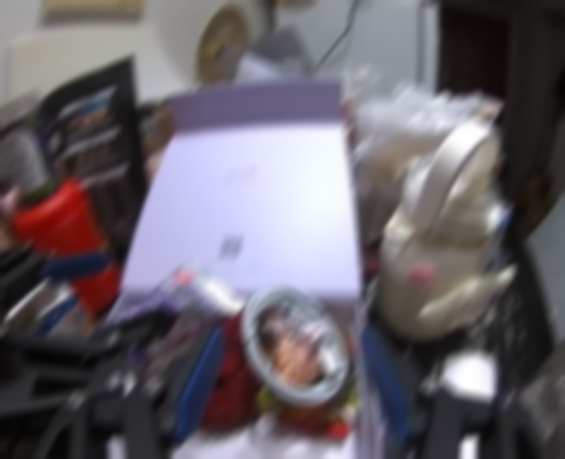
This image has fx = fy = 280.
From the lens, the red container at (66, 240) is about 23.1 centimeters away.
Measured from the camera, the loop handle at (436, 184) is 15.2 centimeters away.
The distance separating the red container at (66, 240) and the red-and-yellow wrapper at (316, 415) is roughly 28.7 centimeters.
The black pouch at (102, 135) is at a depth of 28.1 centimeters.
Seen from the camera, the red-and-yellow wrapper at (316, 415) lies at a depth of 16.1 centimeters.
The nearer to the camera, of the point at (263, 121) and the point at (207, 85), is the point at (263, 121).
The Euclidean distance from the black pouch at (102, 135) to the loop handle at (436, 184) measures 35.3 centimeters.
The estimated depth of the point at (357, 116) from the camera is 30.1 centimeters.
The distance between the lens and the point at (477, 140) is 13.5 centimeters.
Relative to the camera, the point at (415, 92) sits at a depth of 27.9 centimeters.
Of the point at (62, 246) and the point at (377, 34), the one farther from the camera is the point at (377, 34).
